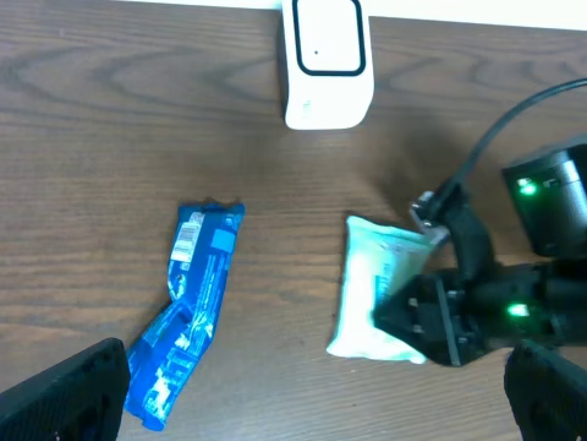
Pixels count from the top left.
sensor-to-pixel [351, 348] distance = 367 mm
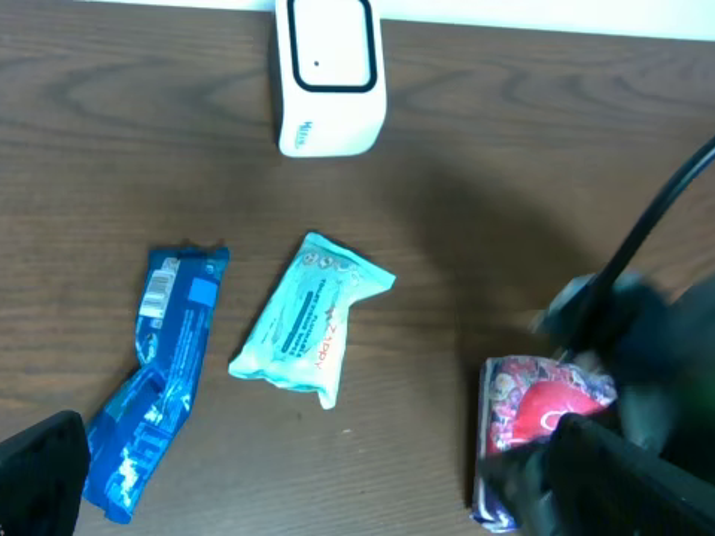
sensor-to-pixel [110, 514] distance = 287 mm
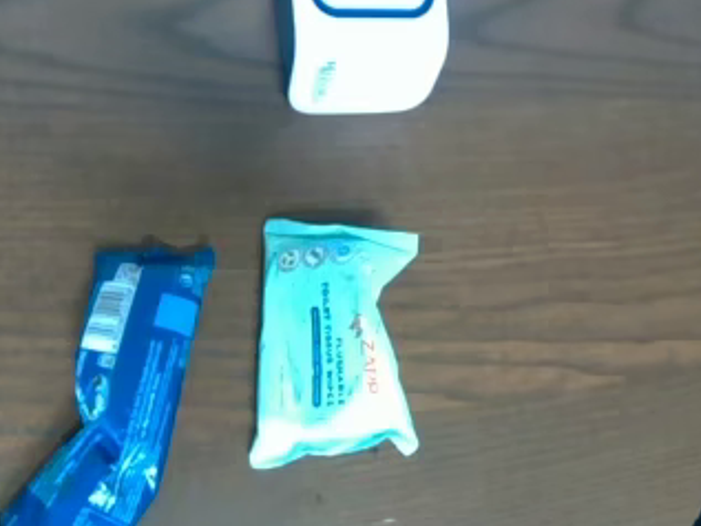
sensor-to-pixel [330, 396] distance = 341 mm
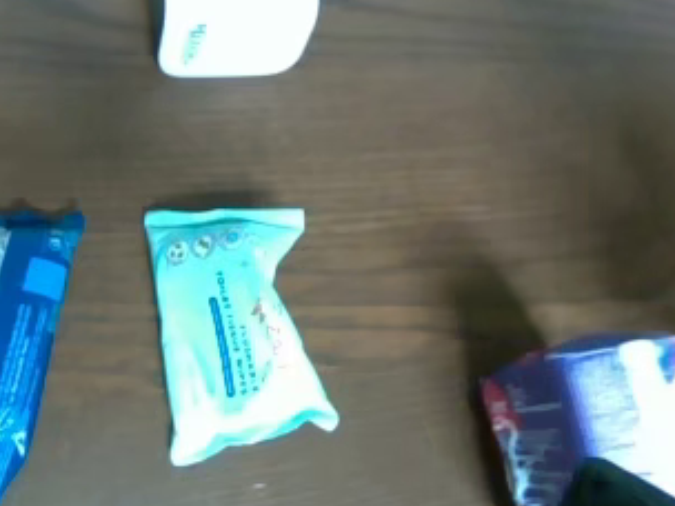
sensor-to-pixel [38, 289] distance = 324 mm
